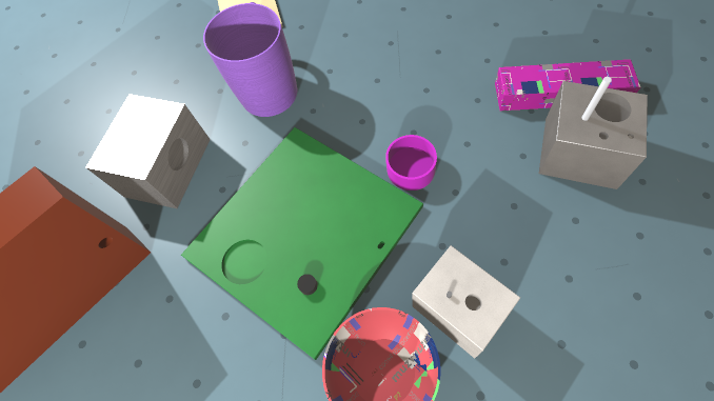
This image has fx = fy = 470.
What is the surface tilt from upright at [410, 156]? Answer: 90°
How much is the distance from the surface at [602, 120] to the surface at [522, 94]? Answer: 8.9 centimetres
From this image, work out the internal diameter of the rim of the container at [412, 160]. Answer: 4.6 centimetres
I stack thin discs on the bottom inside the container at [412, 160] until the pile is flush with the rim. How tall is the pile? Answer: 2.1 centimetres
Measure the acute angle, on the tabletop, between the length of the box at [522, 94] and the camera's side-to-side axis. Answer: 0°
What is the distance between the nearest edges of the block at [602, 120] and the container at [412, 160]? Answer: 10.3 centimetres
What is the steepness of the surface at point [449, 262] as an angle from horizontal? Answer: 0°
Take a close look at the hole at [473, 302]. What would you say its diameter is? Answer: 1.3 centimetres
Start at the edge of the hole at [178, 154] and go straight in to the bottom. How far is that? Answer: 0.5 centimetres
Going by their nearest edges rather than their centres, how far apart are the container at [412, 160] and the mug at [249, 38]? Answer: 13.0 centimetres
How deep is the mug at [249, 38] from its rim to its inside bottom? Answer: 9.1 centimetres
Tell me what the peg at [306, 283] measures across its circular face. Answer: 1.7 centimetres
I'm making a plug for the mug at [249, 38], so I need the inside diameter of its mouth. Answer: 7.3 centimetres
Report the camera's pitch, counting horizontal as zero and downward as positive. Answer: 65°
